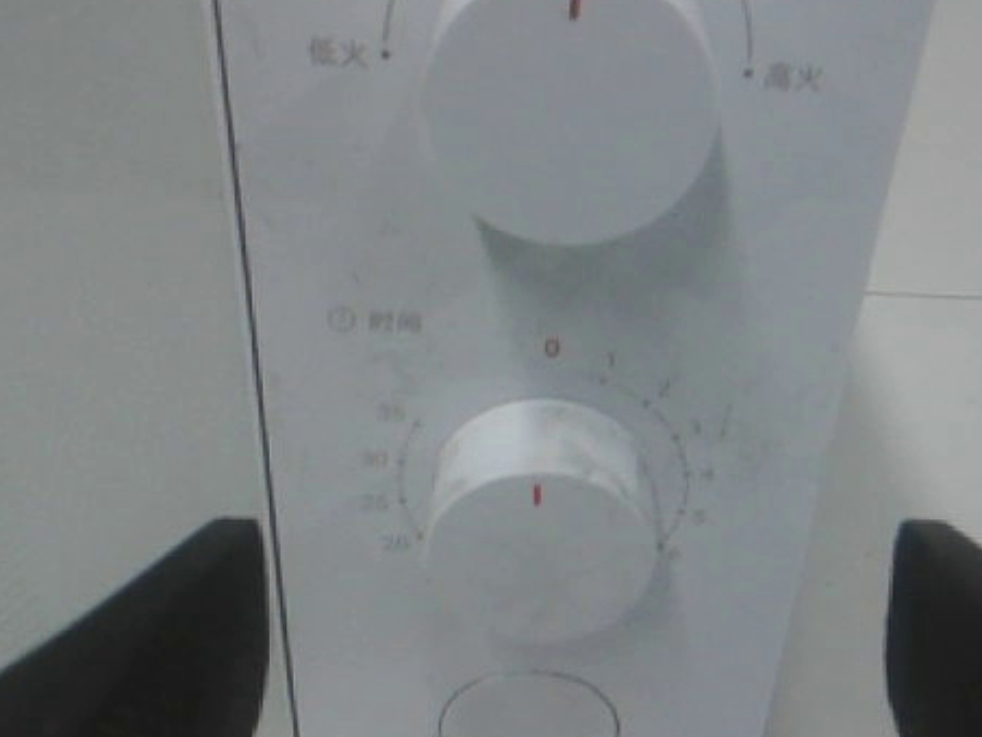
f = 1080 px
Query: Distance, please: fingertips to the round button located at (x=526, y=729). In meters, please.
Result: 0.109
